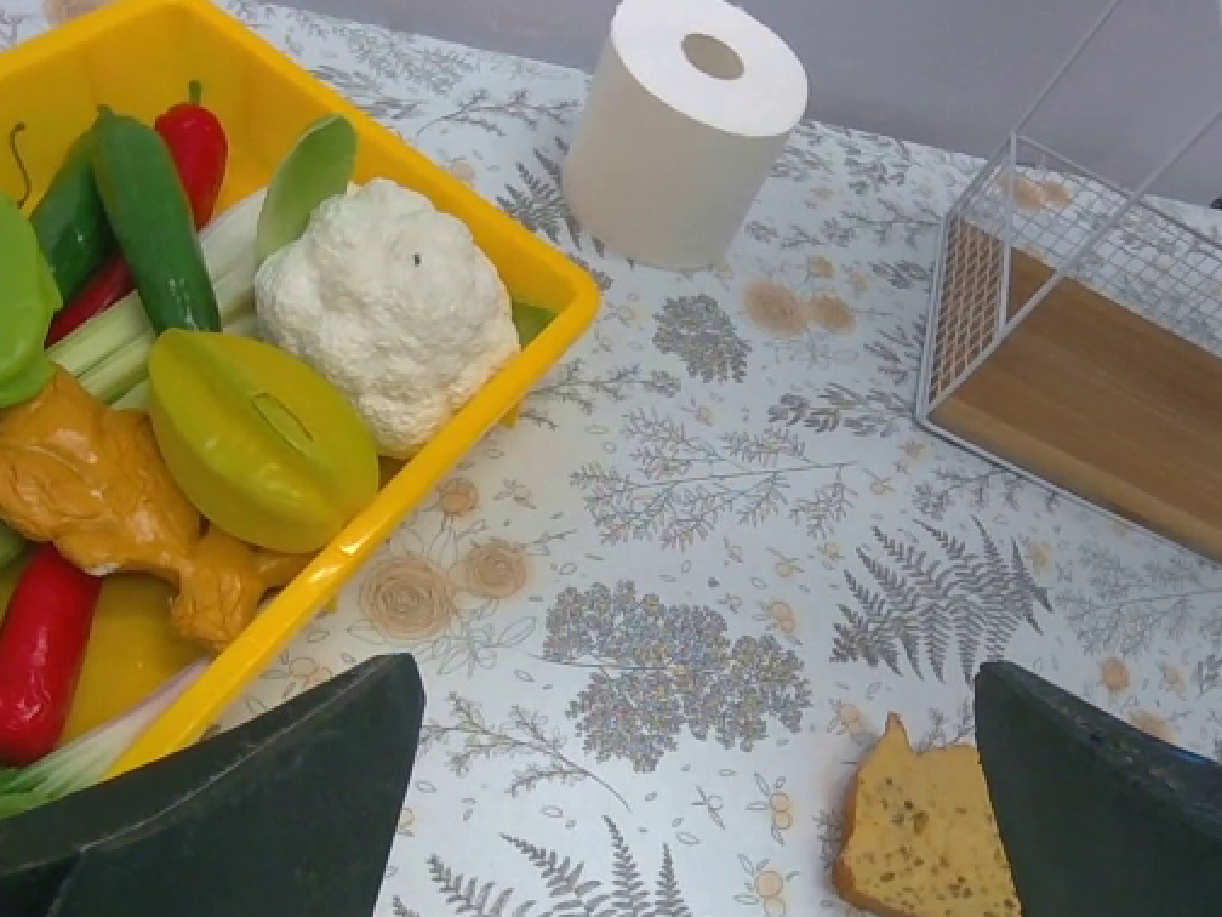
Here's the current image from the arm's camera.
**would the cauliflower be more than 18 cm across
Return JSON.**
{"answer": false}

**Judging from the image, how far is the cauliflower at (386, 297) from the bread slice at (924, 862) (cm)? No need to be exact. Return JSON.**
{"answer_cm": 32}

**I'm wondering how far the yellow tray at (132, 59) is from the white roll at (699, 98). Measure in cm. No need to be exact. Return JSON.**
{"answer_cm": 26}

